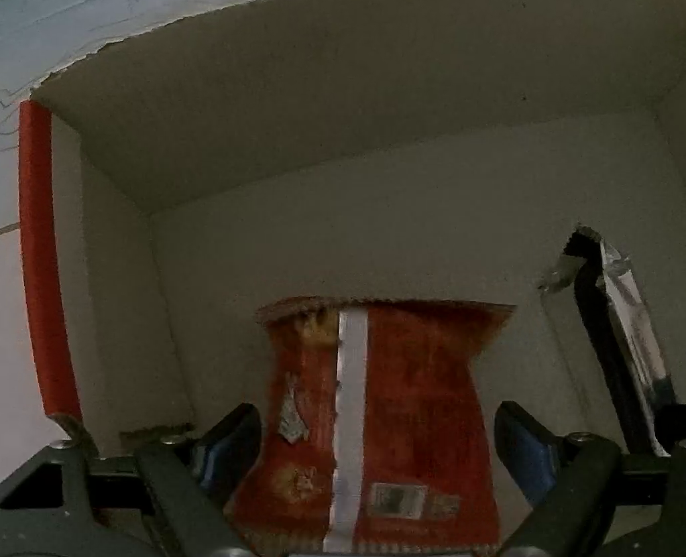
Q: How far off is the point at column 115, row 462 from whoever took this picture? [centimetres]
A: 9.3cm
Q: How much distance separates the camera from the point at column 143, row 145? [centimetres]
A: 16.9cm
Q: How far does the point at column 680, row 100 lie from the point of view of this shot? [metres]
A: 0.205m
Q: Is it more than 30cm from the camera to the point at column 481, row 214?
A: nope
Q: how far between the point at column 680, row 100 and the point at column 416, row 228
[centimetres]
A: 15.8cm
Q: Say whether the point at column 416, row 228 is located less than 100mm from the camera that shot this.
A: nope
